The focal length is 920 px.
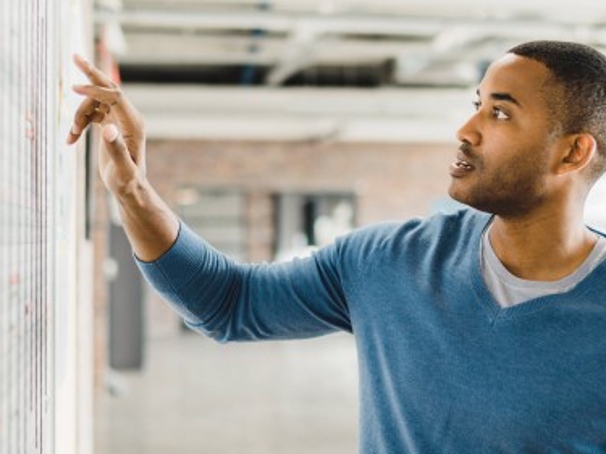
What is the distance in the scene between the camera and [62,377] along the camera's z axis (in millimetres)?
1262

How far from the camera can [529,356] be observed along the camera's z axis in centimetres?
140

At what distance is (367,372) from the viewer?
5.24 feet

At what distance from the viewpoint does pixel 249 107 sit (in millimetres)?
9559

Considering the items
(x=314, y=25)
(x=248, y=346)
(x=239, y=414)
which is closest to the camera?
(x=314, y=25)

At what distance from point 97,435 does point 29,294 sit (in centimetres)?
584

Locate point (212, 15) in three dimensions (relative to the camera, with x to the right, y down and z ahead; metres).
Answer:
(-0.56, -1.32, 5.79)

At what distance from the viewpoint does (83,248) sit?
6.10 ft

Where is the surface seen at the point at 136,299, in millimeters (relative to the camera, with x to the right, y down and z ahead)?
(-1590, 697, 8957)

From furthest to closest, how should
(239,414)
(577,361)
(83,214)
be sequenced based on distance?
(239,414) → (83,214) → (577,361)

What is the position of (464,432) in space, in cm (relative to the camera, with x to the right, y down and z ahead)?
(25, 32, 141)

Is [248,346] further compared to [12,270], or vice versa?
[248,346]

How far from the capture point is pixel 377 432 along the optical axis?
1541mm

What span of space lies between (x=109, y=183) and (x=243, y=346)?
1001cm

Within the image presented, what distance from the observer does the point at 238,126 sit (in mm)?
12007

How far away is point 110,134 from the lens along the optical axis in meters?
1.25

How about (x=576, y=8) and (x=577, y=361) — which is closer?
(x=577, y=361)

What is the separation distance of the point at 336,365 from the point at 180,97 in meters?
3.29

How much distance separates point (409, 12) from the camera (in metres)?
6.96

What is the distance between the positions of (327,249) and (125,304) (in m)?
7.44

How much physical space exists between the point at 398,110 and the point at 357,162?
382 centimetres

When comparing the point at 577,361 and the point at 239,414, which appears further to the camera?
the point at 239,414

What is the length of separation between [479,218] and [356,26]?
4466 mm
